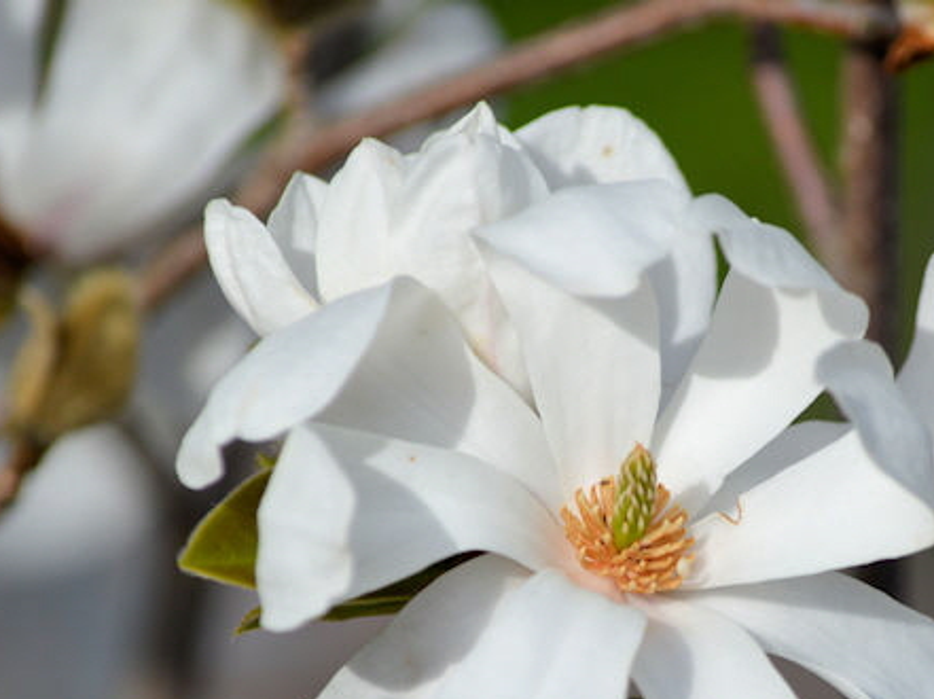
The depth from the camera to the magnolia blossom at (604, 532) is 30.9 centimeters.
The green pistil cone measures 0.4 centimeters across.
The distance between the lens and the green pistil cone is 30.6 centimeters.
